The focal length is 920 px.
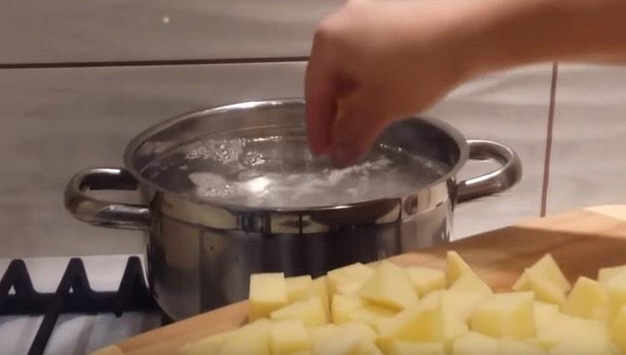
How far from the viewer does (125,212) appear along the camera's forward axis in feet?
2.02

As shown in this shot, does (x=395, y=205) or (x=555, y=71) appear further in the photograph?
(x=555, y=71)

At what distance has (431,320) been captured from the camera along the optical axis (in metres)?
0.52

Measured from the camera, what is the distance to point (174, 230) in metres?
0.60

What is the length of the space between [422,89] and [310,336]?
6.4 inches

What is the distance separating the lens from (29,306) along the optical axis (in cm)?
72

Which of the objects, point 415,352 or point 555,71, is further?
point 555,71

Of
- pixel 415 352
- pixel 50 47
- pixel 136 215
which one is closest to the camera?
pixel 415 352

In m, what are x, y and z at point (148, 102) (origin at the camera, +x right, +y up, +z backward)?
(-0.14, 0.06, -0.78)

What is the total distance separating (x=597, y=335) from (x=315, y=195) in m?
0.22

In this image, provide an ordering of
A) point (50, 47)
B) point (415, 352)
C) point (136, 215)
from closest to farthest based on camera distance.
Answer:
point (415, 352) → point (136, 215) → point (50, 47)

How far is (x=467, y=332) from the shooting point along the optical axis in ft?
1.74

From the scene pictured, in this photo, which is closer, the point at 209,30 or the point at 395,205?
the point at 395,205

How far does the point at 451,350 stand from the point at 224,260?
0.52 feet

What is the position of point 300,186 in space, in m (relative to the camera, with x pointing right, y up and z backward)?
(-0.01, -0.01, -0.68)

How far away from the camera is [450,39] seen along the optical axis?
1.82 ft

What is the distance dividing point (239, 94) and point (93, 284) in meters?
0.20

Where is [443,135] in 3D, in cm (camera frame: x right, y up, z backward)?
(10, 3, -69)

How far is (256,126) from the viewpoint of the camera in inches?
29.0

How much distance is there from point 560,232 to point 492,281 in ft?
0.29

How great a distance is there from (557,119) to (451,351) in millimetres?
362

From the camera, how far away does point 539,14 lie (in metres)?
0.55

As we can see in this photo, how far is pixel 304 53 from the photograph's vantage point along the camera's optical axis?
78 cm
